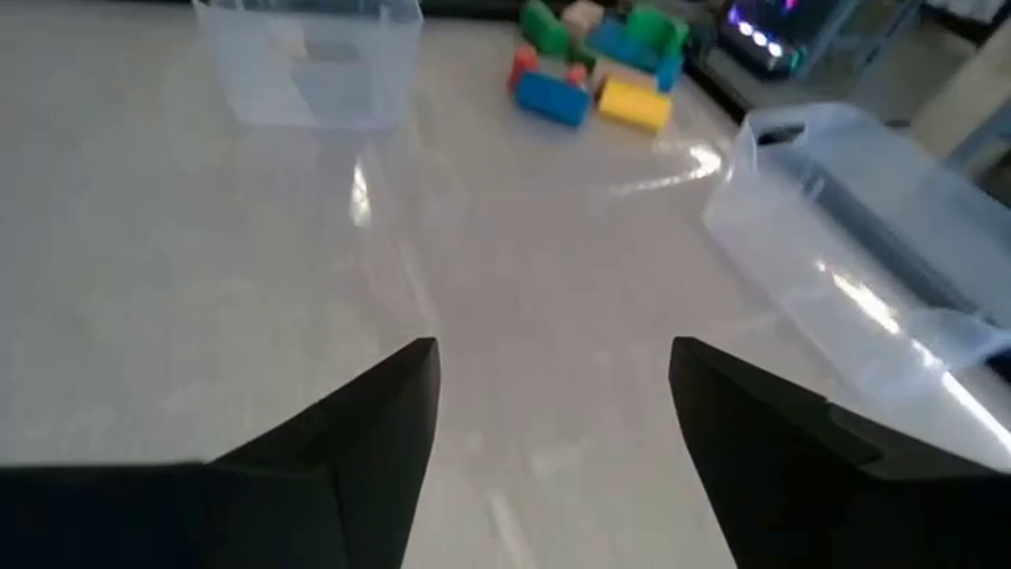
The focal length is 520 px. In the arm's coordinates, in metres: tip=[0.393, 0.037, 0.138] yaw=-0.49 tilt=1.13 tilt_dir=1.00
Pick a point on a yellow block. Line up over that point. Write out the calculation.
Yellow block: pixel (634, 103)
Going straight down, the gripper lands at: (473, 567)
Gap right in the image ~ 0.127 m
Gap up in the image ~ 0.378 m
Image right, in the arm's axes = (cos(yaw), sin(yaw)) = (cos(-0.49), sin(-0.49)) = (0.882, -0.471)
Image up, in the arm's axes = (-sin(yaw), cos(yaw)) = (0.471, 0.882)
Move = gap right * image right + gap up * image up = 0.127 * (0.882, -0.471) + 0.378 * (0.471, 0.882) = (0.290, 0.274) m
New position = tip + move = (0.393, 0.037) + (0.290, 0.274) = (0.683, 0.311) m
Distance to move = sqrt(0.290**2 + 0.274**2) = 0.399 m
Lined up before moving (within 0.02 m)? 0.399 >= 0.02, so no
